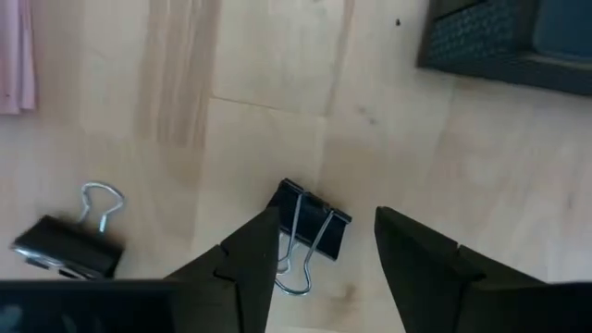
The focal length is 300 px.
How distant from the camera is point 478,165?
13.1cm

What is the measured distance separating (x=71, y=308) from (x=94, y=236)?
0.103 m

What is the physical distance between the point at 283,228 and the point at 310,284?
0.034 metres

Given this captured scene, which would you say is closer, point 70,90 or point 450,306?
point 450,306

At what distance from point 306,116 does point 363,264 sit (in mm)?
74

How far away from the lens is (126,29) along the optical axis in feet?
0.331

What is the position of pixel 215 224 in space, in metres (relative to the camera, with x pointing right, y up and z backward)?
(-0.034, -0.024, -0.124)

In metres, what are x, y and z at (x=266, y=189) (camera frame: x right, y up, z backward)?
(-0.013, -0.009, -0.123)

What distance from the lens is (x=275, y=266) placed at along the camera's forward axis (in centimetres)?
9.4

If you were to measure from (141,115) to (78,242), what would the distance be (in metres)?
0.057

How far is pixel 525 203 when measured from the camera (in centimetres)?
14.0

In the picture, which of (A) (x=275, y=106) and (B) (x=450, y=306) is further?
(A) (x=275, y=106)

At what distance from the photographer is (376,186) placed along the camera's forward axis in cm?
12.8

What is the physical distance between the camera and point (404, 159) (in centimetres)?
12.6

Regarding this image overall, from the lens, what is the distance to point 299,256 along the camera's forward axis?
5.28 inches

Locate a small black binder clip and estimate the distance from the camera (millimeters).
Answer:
(310, 232), 126 millimeters

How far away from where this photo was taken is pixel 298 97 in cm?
11.4

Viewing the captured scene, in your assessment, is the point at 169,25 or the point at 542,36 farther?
the point at 169,25
